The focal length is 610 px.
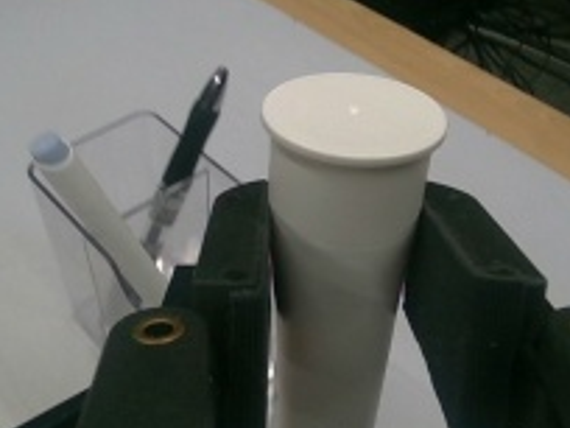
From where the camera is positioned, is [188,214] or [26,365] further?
[26,365]

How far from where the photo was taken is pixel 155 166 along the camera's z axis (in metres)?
0.28

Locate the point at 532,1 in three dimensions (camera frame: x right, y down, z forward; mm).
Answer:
(845, -728, 2062)

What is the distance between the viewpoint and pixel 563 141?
1.562ft

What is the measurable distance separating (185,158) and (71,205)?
0.05 m

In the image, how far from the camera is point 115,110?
0.43m

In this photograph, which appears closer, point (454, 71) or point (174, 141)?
point (174, 141)

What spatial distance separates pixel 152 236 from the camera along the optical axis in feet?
0.83

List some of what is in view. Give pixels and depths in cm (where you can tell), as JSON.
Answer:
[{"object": "white pen", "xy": [85, 202], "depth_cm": 21.4}, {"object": "white tube", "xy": [345, 264]}, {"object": "black pen", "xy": [188, 144], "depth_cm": 24.5}]

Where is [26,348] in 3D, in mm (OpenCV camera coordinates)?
(-127, 66, 298)

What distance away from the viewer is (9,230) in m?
0.35

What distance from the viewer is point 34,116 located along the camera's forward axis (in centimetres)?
41.7

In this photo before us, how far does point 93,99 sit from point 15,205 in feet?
0.36

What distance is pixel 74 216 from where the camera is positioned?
222 millimetres

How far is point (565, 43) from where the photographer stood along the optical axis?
1.93m

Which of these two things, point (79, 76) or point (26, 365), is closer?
point (26, 365)

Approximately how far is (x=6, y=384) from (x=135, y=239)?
11.1 cm

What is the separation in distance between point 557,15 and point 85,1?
1905mm
